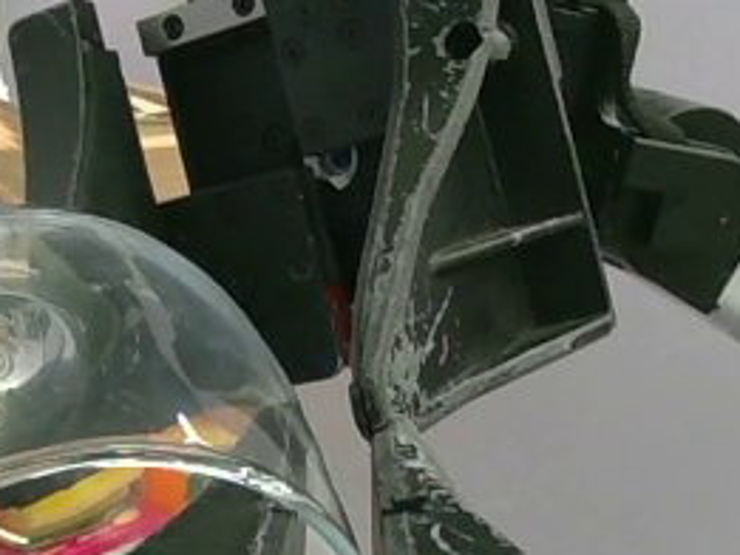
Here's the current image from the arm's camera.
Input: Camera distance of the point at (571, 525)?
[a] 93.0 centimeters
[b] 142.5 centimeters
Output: [a] 93.0 centimeters
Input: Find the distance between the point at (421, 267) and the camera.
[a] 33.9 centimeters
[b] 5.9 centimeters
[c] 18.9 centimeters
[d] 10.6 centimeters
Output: [c] 18.9 centimeters
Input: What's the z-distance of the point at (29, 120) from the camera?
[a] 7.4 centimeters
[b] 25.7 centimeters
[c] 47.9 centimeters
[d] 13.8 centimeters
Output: [b] 25.7 centimeters
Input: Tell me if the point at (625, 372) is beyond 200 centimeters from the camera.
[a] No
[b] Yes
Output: [a] No
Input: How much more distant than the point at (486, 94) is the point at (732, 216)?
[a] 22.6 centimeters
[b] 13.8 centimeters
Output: [b] 13.8 centimeters
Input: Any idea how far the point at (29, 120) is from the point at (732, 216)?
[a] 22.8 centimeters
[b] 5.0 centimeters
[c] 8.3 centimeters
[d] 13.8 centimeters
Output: [a] 22.8 centimeters
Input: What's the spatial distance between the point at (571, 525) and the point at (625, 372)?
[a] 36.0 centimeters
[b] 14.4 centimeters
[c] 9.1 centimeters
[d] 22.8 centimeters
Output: [b] 14.4 centimeters
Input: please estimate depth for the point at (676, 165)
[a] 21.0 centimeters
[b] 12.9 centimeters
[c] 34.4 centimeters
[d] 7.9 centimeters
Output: [c] 34.4 centimeters
